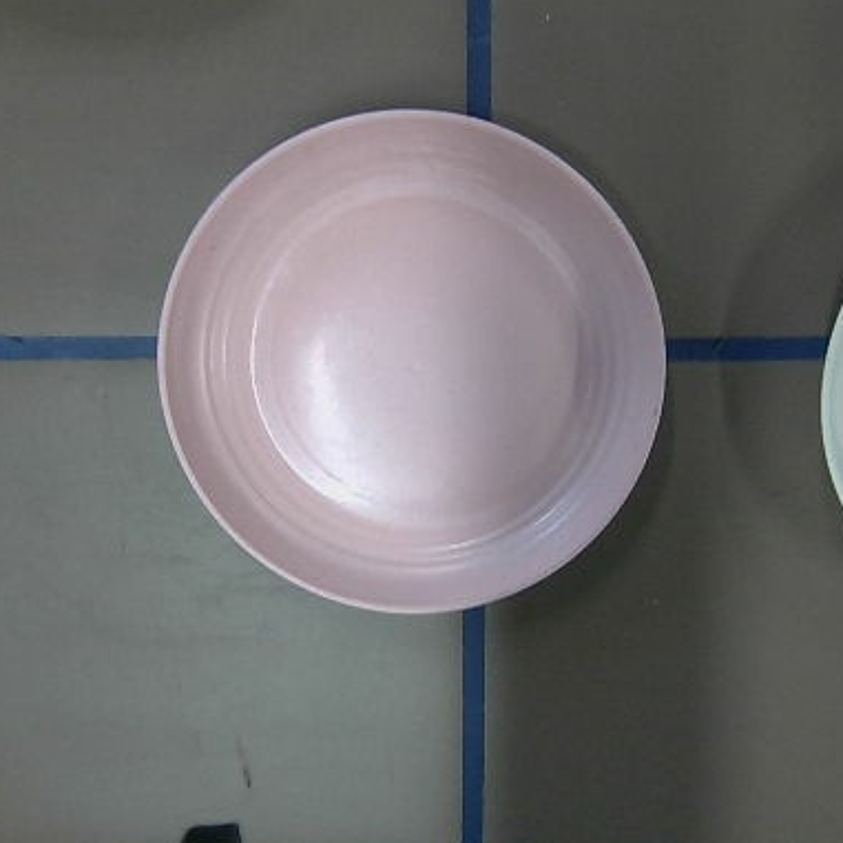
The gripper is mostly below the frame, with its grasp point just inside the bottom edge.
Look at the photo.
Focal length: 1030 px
What up/down adjustment of the end effector, in its own frame, centers it on the pink plate at column 412, row 348? Use mm. Return JSON. Use signs: + is down. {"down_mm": -79}
How far across, left or right, is the pink plate at column 412, row 348 from the jaws? Use mm. Return JSON. Use signs: + is left. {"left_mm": 39}
Is the pink plate at column 412, row 348 still farther away than 100 mm along the line the tool tip is pointing? Return JSON. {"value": true}
